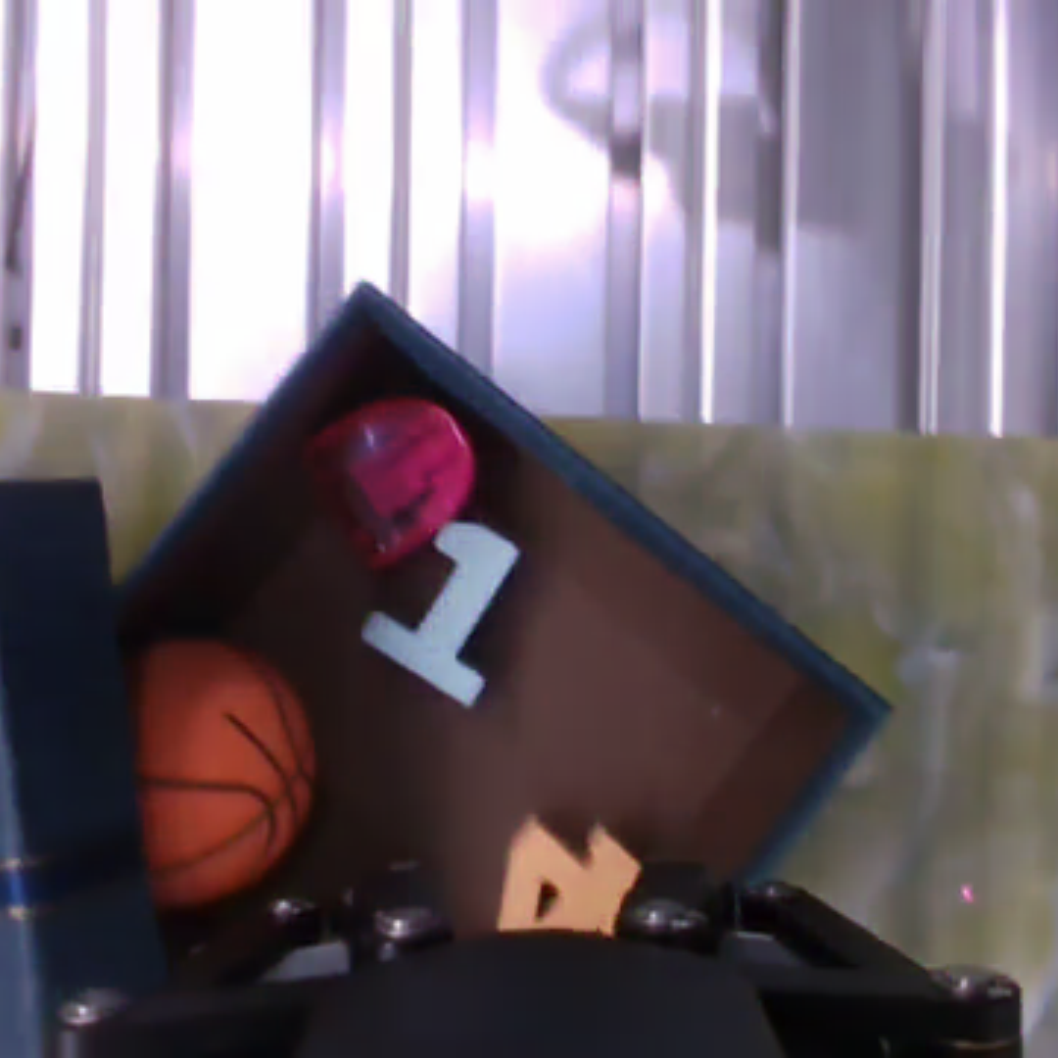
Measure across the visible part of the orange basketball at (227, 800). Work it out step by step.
True size ≈ 5.4 cm
Edge pixels: (221, 646), (231, 892)
Apparent size = √((231 − 221)² + (892 − 646)²) = 246 px
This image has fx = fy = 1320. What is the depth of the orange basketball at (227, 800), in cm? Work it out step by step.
Distance from the camera = focal length × true size / apparent size = 1320 × 5.4 / 246 = 29.0 cm
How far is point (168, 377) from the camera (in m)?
0.348
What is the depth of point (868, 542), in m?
0.356
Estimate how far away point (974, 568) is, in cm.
35.7
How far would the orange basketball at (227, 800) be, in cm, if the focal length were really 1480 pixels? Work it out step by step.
Distance from the camera = focal length × true size / apparent size = 1480 × 5.4 / 246 = 32.5 cm
